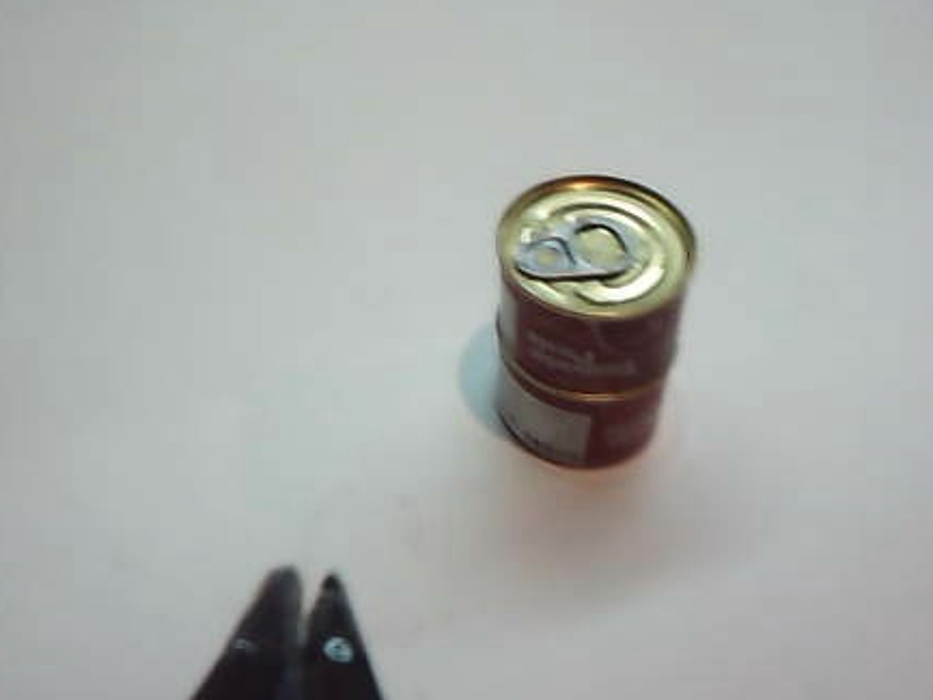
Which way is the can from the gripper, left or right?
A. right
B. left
A.
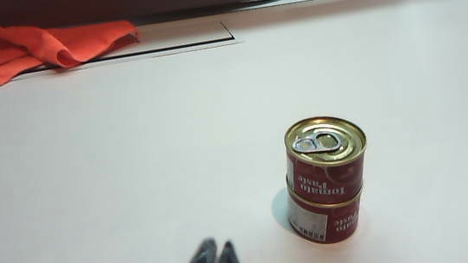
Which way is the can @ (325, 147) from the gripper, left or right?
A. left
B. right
B.
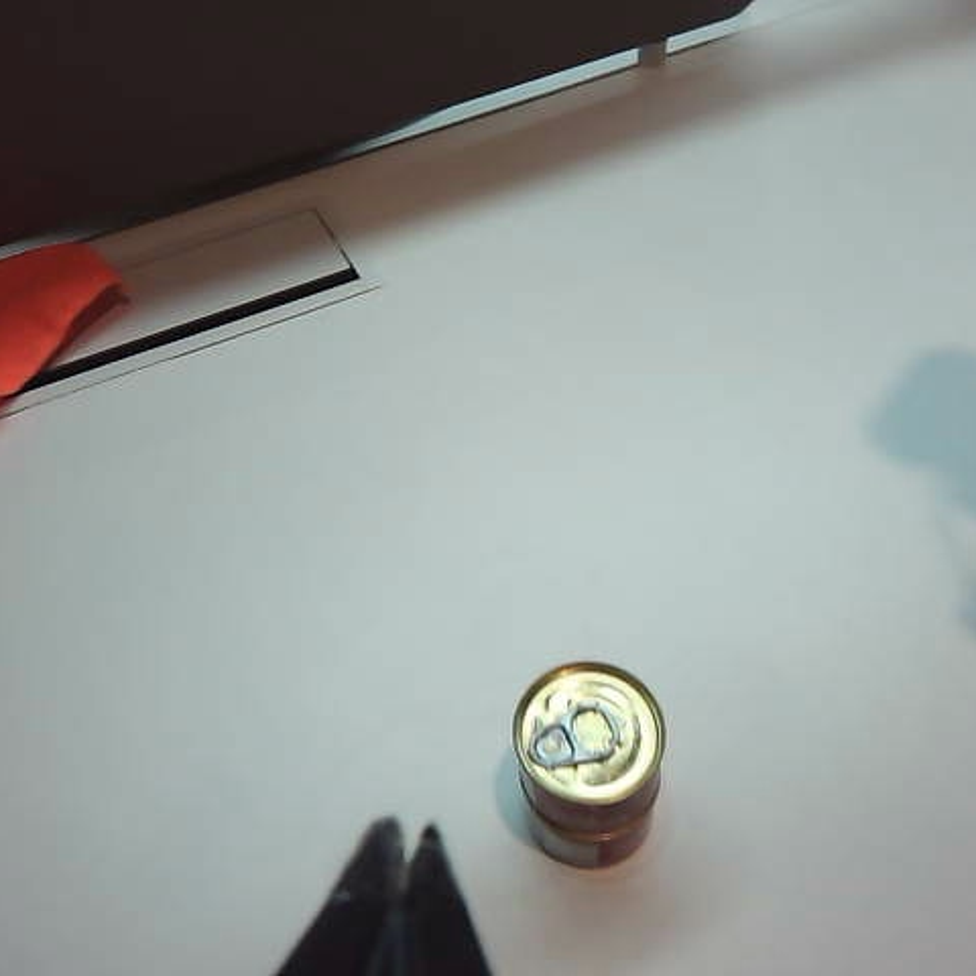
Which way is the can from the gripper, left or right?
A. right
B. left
A.
